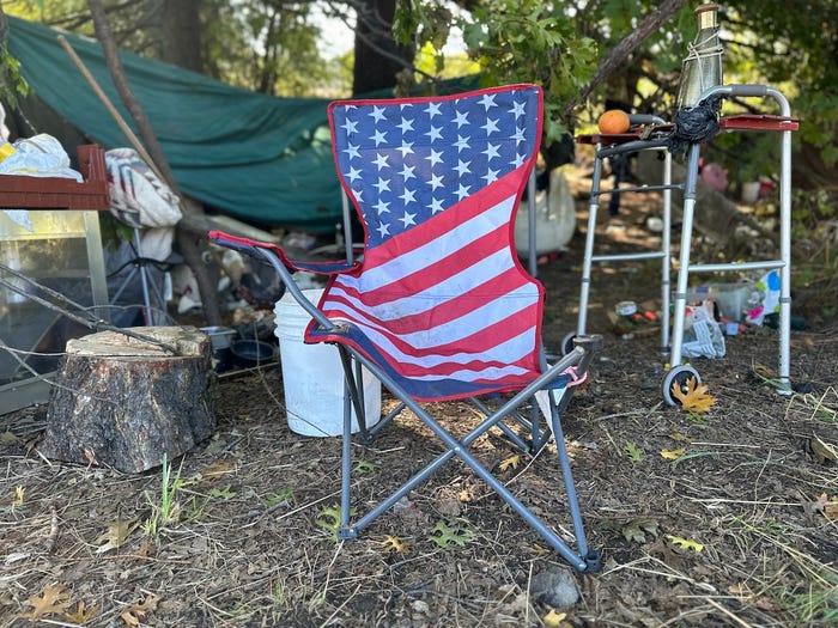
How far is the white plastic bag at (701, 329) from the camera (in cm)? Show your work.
Endpoints: (705, 300), (705, 358)
True size ≈ 27.1 cm
Apparent size = 358 − 300 = 58 px
Focal length ≈ 650 px
Distance = focal length × true size ÷ apparent size = 650 × 27.1 ÷ 58 = 303.7 cm
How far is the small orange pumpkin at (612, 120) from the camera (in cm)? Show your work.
Endpoints: (597, 122), (630, 122)
True size ≈ 12.8 cm
Apparent size = 630 − 597 = 33 px
Distance = focal length × true size ÷ apparent size = 650 × 12.8 ÷ 33 = 252.1 cm
